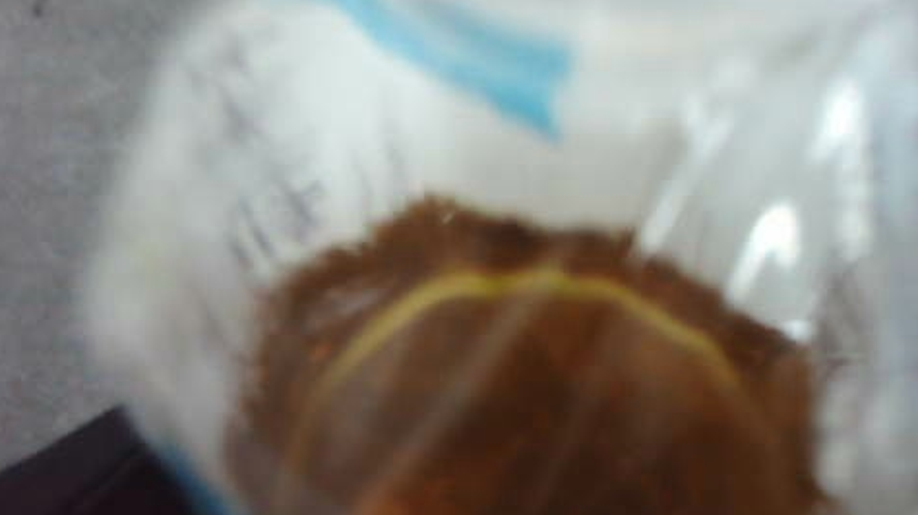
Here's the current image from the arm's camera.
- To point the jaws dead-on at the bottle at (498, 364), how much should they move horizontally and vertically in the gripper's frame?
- left 13 mm; down 25 mm
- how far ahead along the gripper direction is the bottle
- about 31 mm
